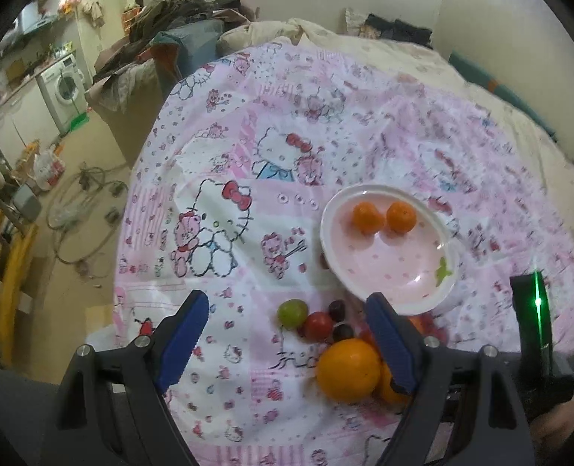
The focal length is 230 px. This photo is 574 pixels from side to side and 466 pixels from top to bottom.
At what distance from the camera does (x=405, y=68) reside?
78.1cm

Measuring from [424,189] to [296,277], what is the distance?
27.6 cm

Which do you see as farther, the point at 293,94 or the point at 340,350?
the point at 293,94

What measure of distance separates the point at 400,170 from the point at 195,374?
1.386 feet

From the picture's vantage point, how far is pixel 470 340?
0.201 metres

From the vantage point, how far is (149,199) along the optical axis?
30.5 cm

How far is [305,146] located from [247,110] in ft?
0.423

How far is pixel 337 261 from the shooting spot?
25.1cm

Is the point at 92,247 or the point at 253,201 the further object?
the point at 92,247

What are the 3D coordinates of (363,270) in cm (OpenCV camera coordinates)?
(9.3, 4.6, 26.7)

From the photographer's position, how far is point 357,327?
23.1 cm

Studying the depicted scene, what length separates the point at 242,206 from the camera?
28.1 cm

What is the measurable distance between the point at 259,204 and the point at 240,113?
203mm

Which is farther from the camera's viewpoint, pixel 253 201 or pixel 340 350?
pixel 253 201

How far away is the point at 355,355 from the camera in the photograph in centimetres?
17.3

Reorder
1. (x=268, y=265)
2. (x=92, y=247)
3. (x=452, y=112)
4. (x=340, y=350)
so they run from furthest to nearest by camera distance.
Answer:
(x=92, y=247), (x=452, y=112), (x=268, y=265), (x=340, y=350)

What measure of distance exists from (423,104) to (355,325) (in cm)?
56.5

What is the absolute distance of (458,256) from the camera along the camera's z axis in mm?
275

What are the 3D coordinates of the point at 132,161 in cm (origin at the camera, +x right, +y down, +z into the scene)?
(-63.8, -29.6, 76.3)

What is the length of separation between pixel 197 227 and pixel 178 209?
42 millimetres

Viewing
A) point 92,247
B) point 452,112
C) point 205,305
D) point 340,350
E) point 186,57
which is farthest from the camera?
point 92,247

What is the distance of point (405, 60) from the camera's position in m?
0.817

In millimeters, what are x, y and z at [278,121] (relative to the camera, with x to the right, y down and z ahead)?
(-15, -208, 396)
